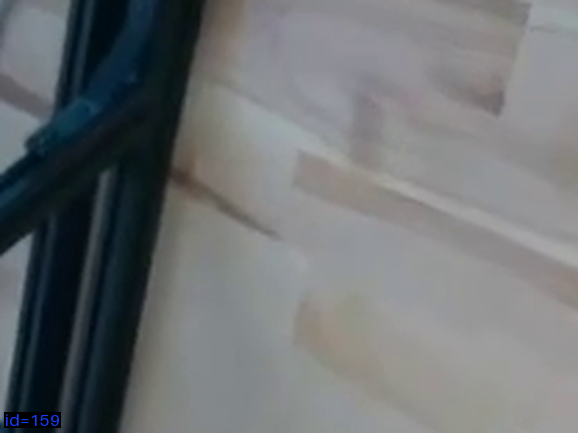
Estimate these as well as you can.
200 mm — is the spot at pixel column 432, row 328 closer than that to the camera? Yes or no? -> no
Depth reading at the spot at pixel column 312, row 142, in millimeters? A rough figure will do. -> Its depth is about 424 mm.
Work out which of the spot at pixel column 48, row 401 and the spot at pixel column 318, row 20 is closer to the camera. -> I'd say the spot at pixel column 318, row 20.
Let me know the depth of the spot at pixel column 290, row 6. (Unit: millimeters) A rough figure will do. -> Roughly 435 mm.
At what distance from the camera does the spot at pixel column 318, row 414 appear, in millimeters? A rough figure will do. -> 420 mm.
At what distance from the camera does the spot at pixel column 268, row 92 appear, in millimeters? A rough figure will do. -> 445 mm or so.
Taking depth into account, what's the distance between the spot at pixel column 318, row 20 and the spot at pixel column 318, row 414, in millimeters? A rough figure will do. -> Close to 178 mm.
